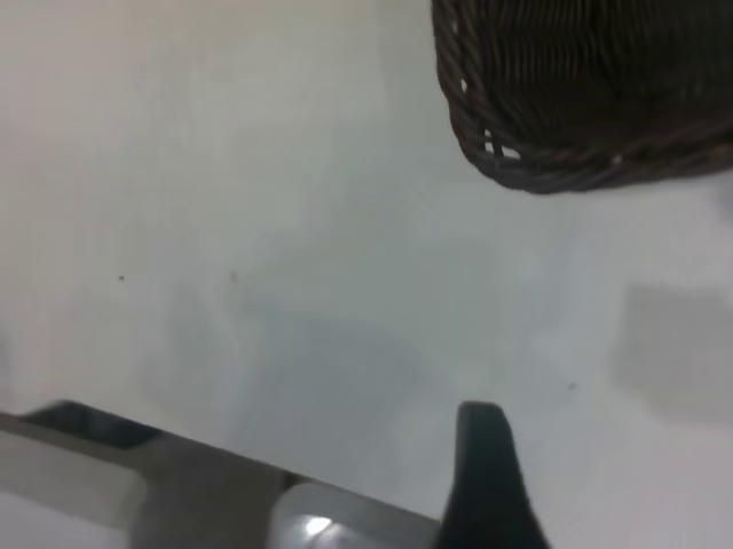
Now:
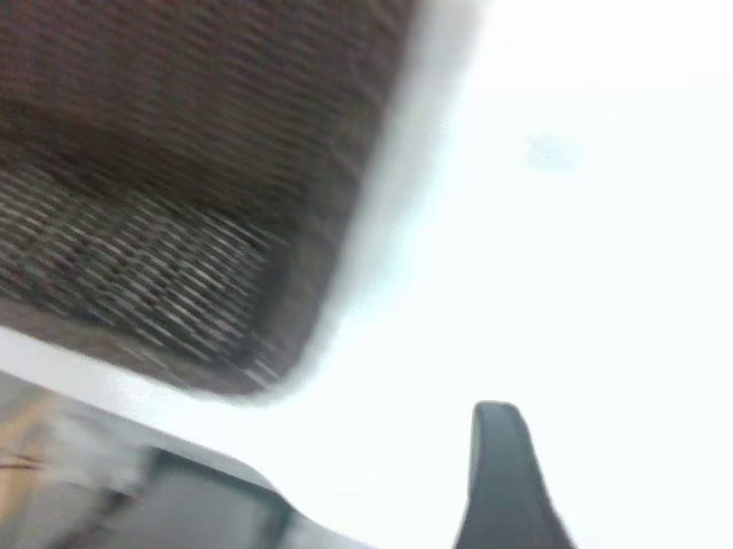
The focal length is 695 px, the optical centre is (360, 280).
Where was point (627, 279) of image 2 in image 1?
out of view
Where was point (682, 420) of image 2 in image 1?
out of view
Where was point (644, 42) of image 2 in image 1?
out of view
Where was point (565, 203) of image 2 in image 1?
out of view
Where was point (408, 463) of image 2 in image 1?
out of view
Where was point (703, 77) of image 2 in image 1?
out of view
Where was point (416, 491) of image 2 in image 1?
out of view
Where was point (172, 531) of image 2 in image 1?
out of view
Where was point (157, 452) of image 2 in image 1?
out of view
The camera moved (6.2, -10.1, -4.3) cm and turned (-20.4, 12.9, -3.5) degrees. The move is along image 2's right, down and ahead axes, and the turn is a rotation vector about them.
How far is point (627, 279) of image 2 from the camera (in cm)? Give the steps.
In image 1: out of view, so can't triangulate
Depth by eye ≈ 31.1 cm
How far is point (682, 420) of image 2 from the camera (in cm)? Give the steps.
In image 1: out of view, so can't triangulate
Depth by eye ≈ 33.2 cm
